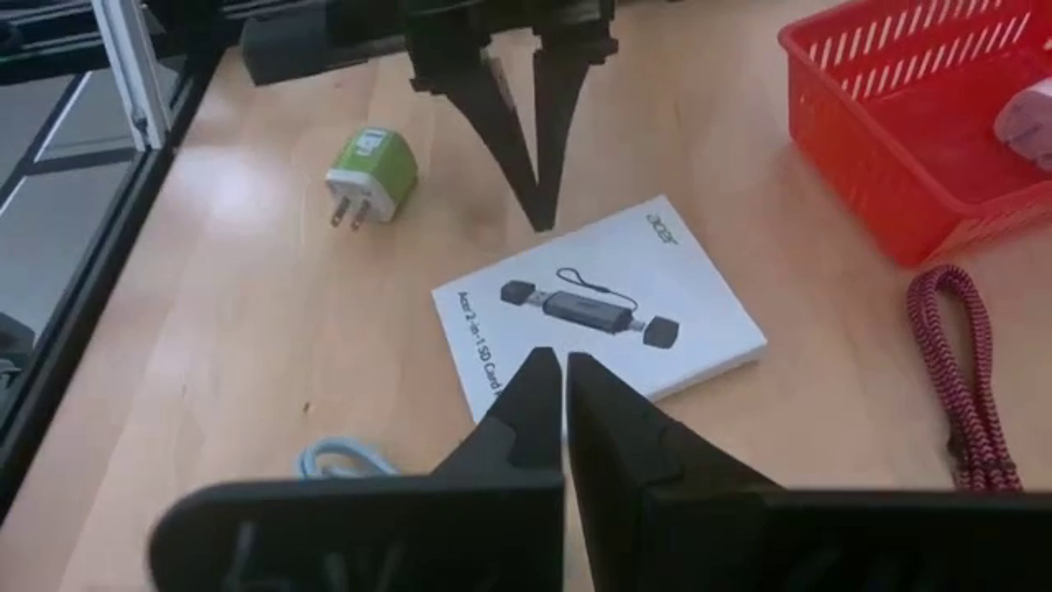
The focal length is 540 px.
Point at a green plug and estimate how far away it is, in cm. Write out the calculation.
Location: (369, 173)
Opposite edges: (351, 211), (400, 135)
Span in the image = sqrt((400 - 351)^2 + (211 - 135)^2) = 90 px
Real span: about 4.8 cm
Distance from the camera = focal length * real span / span in the image = 540 * 4.8 / 90 = 28.8 cm
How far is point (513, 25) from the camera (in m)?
0.197
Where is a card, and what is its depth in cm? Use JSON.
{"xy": [600, 321], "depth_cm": 22.1}
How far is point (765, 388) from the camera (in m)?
0.210
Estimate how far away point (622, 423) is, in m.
0.076
